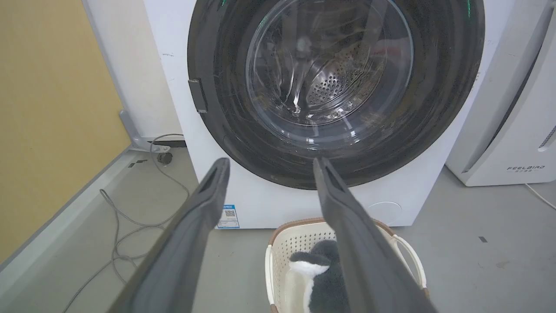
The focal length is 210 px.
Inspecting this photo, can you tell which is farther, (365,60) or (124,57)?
(124,57)

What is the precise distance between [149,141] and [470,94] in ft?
4.157

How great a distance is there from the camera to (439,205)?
0.725m

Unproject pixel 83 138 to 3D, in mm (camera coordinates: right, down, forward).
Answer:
(-735, -48, 794)

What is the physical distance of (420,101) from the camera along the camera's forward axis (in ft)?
1.254

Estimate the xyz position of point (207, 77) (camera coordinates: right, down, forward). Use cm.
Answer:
(-11.8, -12.9, 37.0)

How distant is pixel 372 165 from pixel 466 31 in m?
0.273

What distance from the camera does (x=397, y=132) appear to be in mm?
420

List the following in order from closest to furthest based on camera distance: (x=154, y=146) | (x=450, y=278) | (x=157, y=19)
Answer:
1. (x=157, y=19)
2. (x=450, y=278)
3. (x=154, y=146)

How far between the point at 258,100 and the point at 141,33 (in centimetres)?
72.1

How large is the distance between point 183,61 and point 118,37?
0.717 meters

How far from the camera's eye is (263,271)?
0.574 meters

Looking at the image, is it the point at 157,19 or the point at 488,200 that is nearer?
the point at 157,19

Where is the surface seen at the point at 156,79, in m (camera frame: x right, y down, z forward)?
(-0.526, -0.317, 0.930)

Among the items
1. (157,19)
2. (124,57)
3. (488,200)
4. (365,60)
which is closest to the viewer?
(157,19)

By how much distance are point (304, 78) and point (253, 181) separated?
0.904ft

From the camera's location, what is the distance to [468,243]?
1.969 feet

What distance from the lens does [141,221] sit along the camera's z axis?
2.452ft

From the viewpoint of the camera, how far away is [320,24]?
14.57 inches

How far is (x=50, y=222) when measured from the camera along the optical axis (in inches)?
26.51

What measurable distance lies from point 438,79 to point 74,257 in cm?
106.6

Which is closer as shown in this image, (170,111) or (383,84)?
(383,84)

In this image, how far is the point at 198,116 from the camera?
438mm
